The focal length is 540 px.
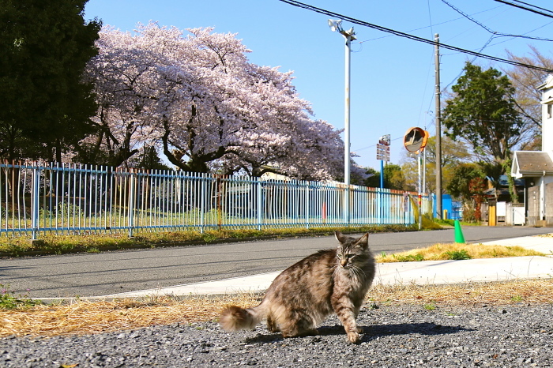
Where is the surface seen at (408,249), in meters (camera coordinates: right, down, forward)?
(3.32, 1.65, 13.70)

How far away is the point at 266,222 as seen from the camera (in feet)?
62.8

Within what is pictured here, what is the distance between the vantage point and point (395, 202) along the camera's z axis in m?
26.3

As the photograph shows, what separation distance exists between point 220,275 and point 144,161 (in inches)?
1172

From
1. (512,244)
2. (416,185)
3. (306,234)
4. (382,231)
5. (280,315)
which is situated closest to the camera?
(280,315)

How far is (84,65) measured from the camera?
24438mm

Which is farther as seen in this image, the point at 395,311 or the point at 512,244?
the point at 512,244

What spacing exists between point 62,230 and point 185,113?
63.5ft

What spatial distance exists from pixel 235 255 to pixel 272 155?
76.4 feet

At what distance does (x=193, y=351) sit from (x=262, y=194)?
15411 mm

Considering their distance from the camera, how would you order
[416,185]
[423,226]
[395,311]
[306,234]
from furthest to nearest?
[416,185]
[423,226]
[306,234]
[395,311]

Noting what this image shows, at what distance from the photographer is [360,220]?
78.4 feet

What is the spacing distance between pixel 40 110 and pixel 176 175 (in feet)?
30.5

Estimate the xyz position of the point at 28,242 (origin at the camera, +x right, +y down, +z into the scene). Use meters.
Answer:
(-5.55, 1.30, 12.16)

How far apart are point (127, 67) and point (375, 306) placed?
2678cm

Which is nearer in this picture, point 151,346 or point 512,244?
point 151,346

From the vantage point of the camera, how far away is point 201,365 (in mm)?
3379

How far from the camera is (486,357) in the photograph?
3502mm

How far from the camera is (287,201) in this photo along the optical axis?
20172mm

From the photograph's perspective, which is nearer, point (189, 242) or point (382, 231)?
point (189, 242)

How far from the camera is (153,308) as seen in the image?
506 centimetres

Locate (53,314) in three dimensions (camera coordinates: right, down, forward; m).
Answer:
(-1.88, 1.10, 4.56)

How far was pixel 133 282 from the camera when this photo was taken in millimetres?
7727
